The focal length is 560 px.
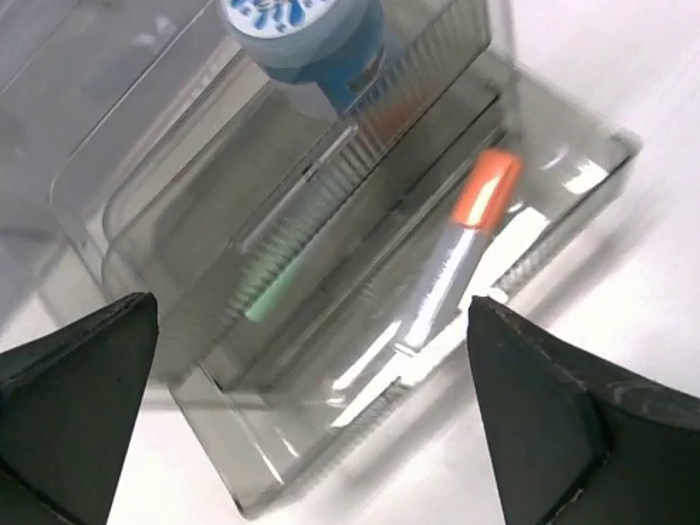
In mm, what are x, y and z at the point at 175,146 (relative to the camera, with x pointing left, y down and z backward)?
(134, -89, -419)

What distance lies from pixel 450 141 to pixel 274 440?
0.745 ft

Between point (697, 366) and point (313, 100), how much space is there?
0.801 feet

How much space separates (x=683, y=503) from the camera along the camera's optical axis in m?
0.061

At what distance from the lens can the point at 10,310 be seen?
1.561 ft

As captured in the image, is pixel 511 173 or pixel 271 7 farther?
pixel 511 173

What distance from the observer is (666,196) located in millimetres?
326

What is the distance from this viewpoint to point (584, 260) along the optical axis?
333mm

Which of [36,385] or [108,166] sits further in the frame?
[108,166]

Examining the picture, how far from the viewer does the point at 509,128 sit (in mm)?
364

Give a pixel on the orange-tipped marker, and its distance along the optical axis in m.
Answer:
(460, 247), 0.284 m

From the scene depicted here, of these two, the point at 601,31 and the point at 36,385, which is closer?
the point at 36,385

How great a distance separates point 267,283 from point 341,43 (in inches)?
4.48

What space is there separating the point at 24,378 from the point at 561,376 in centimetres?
8.6

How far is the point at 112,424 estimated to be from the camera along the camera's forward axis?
121 millimetres

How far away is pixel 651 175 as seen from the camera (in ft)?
1.088

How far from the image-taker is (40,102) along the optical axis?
35.2 cm

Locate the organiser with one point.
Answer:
(100, 183)

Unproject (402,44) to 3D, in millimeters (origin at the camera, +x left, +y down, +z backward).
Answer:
(-21, -89, -224)
